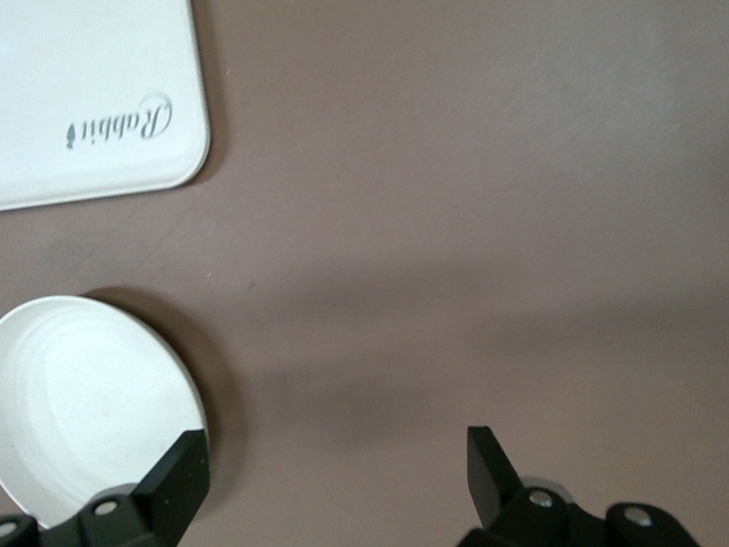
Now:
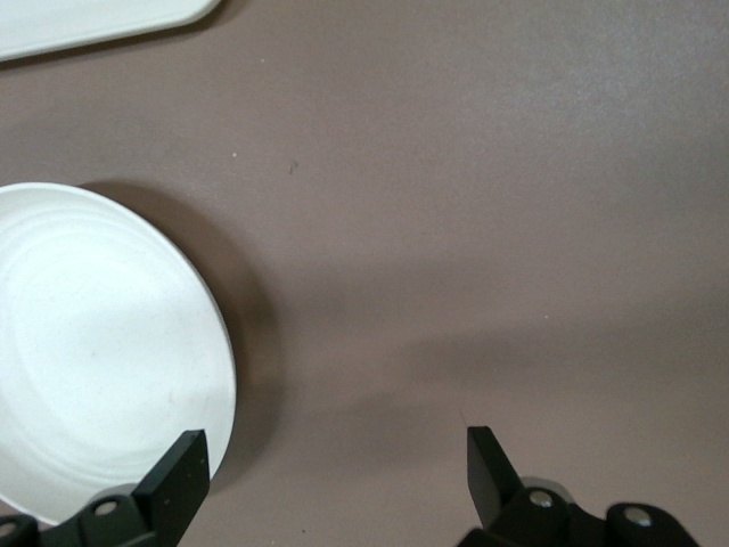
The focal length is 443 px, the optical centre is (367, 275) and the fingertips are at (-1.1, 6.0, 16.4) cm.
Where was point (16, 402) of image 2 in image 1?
[48, 447]
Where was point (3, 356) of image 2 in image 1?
[39, 413]
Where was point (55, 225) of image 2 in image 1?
[67, 322]
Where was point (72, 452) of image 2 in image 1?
[87, 486]
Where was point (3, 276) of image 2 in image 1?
[38, 359]
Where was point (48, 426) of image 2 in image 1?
[70, 465]
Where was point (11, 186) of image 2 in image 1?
[31, 302]
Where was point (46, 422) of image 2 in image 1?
[69, 462]
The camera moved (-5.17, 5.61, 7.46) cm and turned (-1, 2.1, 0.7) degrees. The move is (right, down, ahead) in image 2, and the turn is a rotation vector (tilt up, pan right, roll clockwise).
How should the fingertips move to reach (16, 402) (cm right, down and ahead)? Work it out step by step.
Same point in image 1: (48, 447)
Lens distortion: small
Without the rotation = (48, 447) rotated by (1, -2.1, -0.7) degrees = (27, 447)
Shift in y = 447 − 402 = 45 px
Pixels from centre = 447 − 275 = 172 px
Depth = (focal length × move down − pixels from centre × move ahead) / shift = (443 × 5.61 − 172 × 7.46) / 45 = (2485.23 − 1283.12) / 45 = 1202.11 / 45 = 26.7 cm
Right of the camera ≈ -21.4 cm
Down from the camera ≈ 7.8 cm
From the fingertips = (right, down, depth) − fingertips = (-21.4, 7.8, 26.7) − (-1.1, 6.0, 16.4) = (-20.3, 1.8, 10.3) cm
Between the fingers? no
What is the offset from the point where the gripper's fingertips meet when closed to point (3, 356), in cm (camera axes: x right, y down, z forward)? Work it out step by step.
Same point in image 1: (39, 413)
Lens distortion: small
Without the rotation = (39, 413) rotated by (1, -2.1, -0.7) degrees = (17, 413)
Shift in y = 413 − 356 = 57 px
Pixels from centre = 413 − 275 = 138 px
Depth = (focal length × move down − pixels from centre × move ahead) / shift = (443 × 5.61 − 138 × 7.46) / 57 = (2485.23 − 1029.48) / 57 = 1455.75 / 57 = 25.5 cm
Right of the camera ≈ -21.2 cm
Down from the camera ≈ 4.7 cm
From the fingertips = (right, down, depth) − fingertips = (-21.2, 4.7, 25.5) − (-1.1, 6.0, 16.4) = (-20.1, -1.3, 9.1) cm
Between the fingers? no
